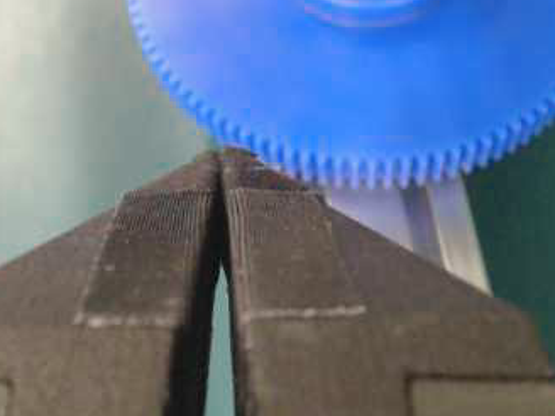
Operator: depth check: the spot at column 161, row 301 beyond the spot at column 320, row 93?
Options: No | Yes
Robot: No
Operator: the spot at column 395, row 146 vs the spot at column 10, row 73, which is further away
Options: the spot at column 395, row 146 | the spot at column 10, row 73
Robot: the spot at column 10, row 73
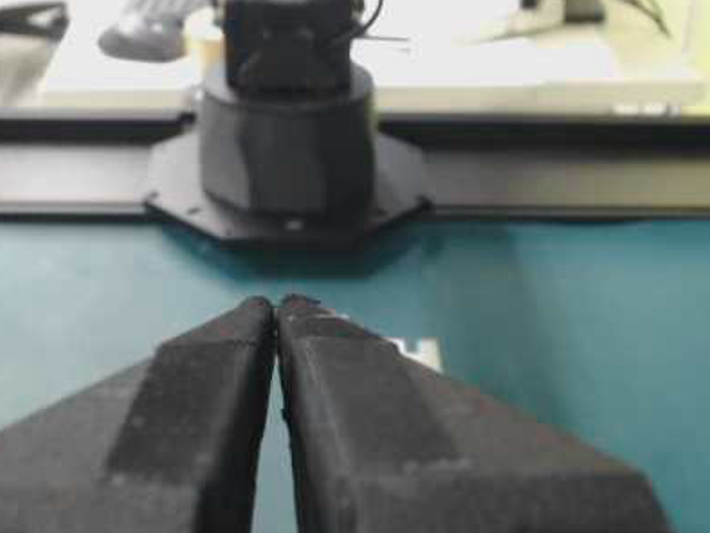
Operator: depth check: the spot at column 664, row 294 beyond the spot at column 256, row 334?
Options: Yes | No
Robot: Yes
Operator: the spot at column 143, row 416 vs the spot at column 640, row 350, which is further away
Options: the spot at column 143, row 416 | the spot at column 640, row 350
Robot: the spot at column 640, row 350
